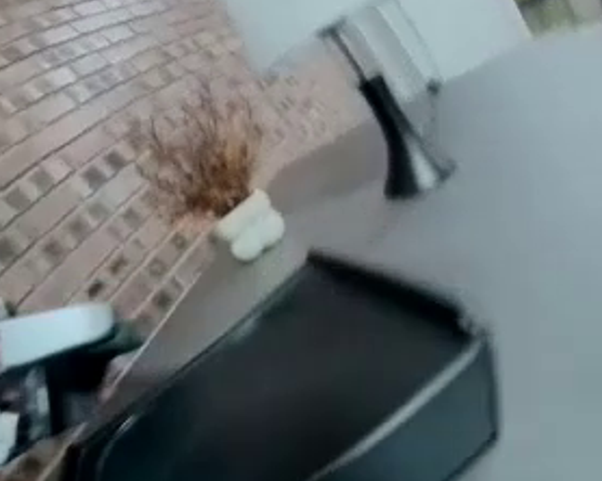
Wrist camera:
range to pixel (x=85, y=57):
72.4 cm.
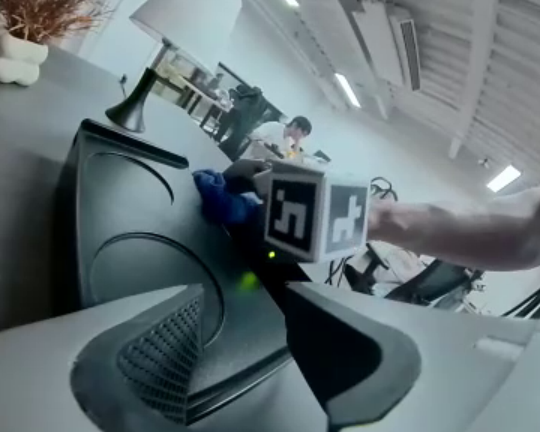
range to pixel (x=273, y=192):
19.6 cm.
